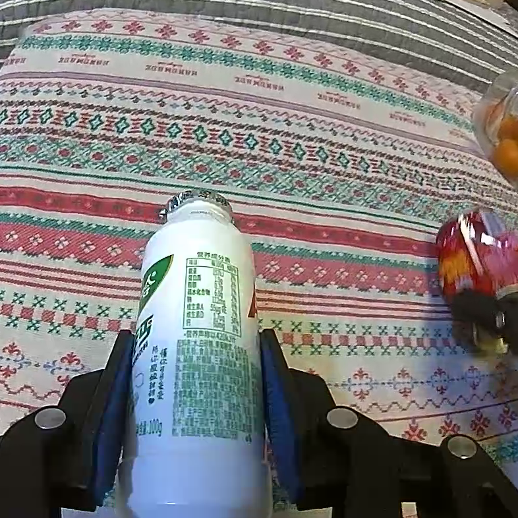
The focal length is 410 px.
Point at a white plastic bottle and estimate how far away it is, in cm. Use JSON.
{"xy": [193, 470], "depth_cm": 7.9}
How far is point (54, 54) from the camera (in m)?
0.292
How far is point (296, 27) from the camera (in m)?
0.360
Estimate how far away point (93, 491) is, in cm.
6.6
